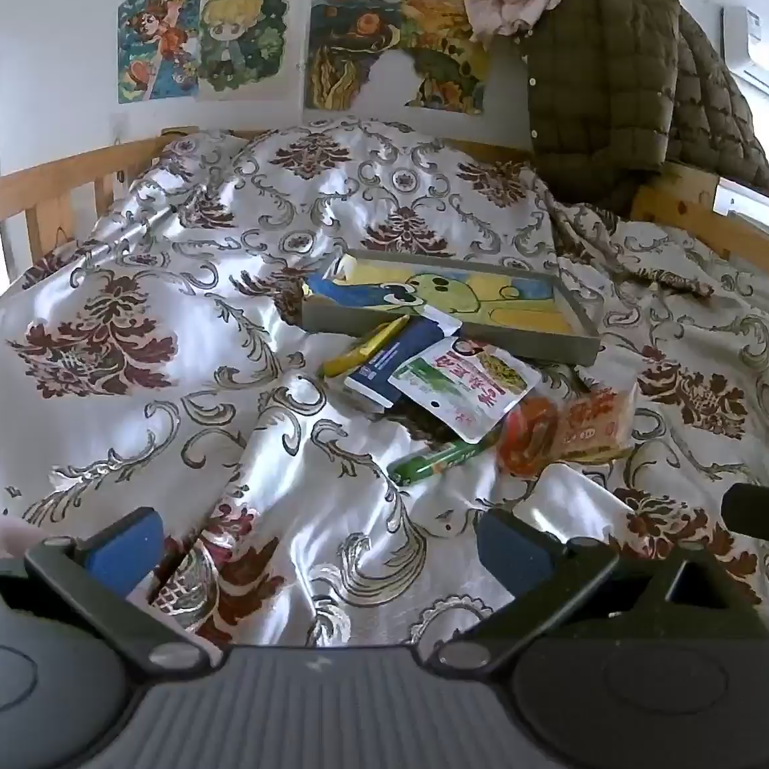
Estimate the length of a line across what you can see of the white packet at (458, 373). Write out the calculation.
Physical span ≈ 9.8 cm
Endpoints: (426, 349), (509, 412)
Span in pixels = √((509 − 426)² + (412 − 349)²) = 104 px
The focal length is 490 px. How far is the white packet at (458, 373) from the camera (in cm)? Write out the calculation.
Depth = focal length × physical span ÷ span in pixels = 490 × 9.8 ÷ 104 = 46.2 cm
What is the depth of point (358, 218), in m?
0.86
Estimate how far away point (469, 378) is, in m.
0.43
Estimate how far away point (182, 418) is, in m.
0.36
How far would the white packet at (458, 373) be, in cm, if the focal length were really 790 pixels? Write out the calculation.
Depth = focal length × physical span ÷ span in pixels = 790 × 9.8 ÷ 104 = 74.4 cm
